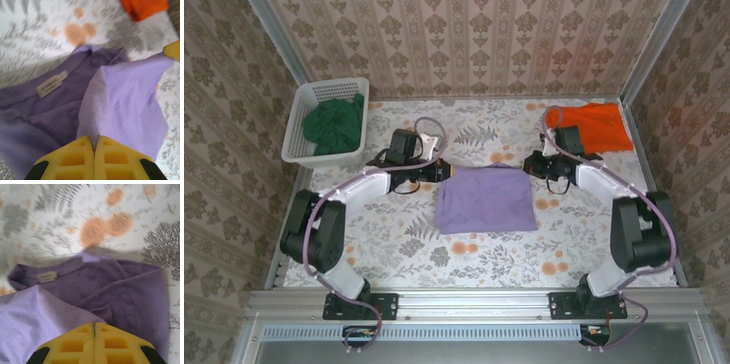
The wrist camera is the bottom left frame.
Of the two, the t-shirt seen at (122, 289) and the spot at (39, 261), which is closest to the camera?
The t-shirt seen at (122, 289)
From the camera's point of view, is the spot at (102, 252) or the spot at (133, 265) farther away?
The spot at (102, 252)
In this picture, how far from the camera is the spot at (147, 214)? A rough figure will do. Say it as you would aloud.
Seven inches
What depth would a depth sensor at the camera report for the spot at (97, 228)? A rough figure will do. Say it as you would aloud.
Eight inches
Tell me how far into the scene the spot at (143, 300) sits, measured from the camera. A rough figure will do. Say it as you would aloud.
Six inches
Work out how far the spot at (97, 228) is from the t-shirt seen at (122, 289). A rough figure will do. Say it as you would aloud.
Four inches
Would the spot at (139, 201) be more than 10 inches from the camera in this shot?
No
